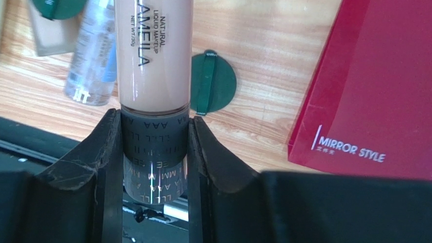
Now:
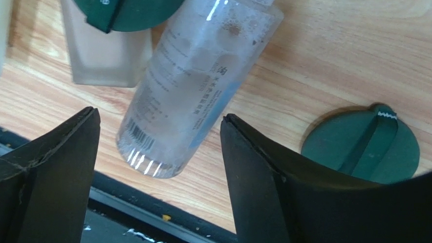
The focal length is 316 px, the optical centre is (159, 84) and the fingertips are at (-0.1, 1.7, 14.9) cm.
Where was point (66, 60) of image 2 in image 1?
[34, 56]
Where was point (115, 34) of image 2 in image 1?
[56, 22]
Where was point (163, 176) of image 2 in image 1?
[91, 102]
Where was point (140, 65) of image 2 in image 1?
[72, 42]
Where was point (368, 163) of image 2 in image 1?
[207, 82]
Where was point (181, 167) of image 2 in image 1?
[101, 96]
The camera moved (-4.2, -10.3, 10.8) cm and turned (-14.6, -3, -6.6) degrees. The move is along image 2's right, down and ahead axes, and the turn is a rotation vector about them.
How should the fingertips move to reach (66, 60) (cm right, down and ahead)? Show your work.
Match in image 1: (34, 56)
Lens distortion: small
Corrected for the turn = (34, 56) rotated by (14.6, 3, 6.6) degrees = (55, -42)
Shift in y = -42 - 60 = -102 px
Pixels from centre = -42 - 84 = -126 px
Depth = (focal length × move down - pixels from centre × move ahead) / shift = (316 × (-10.3) - (-126) × 10.8) / (-102) = (-3254.8 - (-1360.8)) / (-102) = -1894 / (-102) = 18.6 cm
Right of the camera = (x - centre x) × depth / focal length = (66 - 159) × 18.6 / 316 = -5.5 cm
Down from the camera = (y - centre y) × depth / focal length = (60 - 84) × 18.6 / 316 = -1.4 cm
From the fingertips = (right, down, depth) - fingertips = (-5.5, -1.4, 18.6) - (-0.1, 1.7, 14.9) = (-5.4, -3.1, 3.7) cm
Would the fingertips close on that exact spot? no
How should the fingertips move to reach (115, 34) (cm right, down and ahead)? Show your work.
Match in image 1: (56, 22)
Lens distortion: small
Corrected for the turn = (56, 22) rotated by (14.6, 3, 6.6) degrees = (79, -78)
Shift in y = -78 - 34 = -112 px
Pixels from centre = -78 - 84 = -162 px
Depth = (focal length × move down - pixels from centre × move ahead) / shift = (316 × (-10.3) - (-162) × 10.8) / (-112) = (-3254.8 - (-1749.6)) / (-112) = -1505.2 / (-112) = 13.4 cm
Right of the camera = (x - centre x) × depth / focal length = (115 - 159) × 13.4 / 316 = -1.9 cm
Down from the camera = (y - centre y) × depth / focal length = (34 - 84) × 13.4 / 316 = -2.1 cm
From the fingertips = (right, down, depth) - fingertips = (-1.9, -2.1, 13.4) - (-0.1, 1.7, 14.9) = (-1.8, -3.8, -1.5) cm
Would the fingertips close on that exact spot? no
